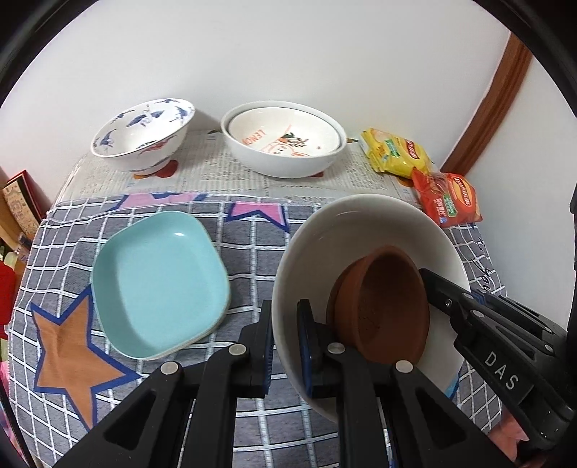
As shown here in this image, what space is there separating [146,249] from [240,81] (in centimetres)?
33.1

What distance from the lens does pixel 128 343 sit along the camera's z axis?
159 mm

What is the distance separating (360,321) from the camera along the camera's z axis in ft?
0.403

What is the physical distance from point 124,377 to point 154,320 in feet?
0.246

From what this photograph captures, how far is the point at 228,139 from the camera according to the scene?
265 mm

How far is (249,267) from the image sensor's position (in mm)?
246

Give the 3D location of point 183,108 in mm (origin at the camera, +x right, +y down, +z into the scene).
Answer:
(-175, -244, 294)

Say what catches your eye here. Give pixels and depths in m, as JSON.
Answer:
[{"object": "small brown clay dish", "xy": [382, 306], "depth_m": 0.127}, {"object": "blue-patterned bowl", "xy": [144, 133], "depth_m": 0.312}, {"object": "large white bowl", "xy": [364, 230], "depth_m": 0.130}]

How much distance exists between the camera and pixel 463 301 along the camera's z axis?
86 millimetres

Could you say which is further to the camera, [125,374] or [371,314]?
[125,374]

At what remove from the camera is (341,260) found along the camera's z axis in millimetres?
129

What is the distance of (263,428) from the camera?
6.36 inches

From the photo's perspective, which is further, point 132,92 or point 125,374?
point 132,92

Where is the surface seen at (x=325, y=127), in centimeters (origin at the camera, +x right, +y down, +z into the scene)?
(7.1, -21.8, 34.6)

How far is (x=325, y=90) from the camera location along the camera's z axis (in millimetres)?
347

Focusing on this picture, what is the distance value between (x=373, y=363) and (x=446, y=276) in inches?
3.55

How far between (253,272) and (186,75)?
36.9cm

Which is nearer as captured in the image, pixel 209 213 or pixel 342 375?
pixel 342 375
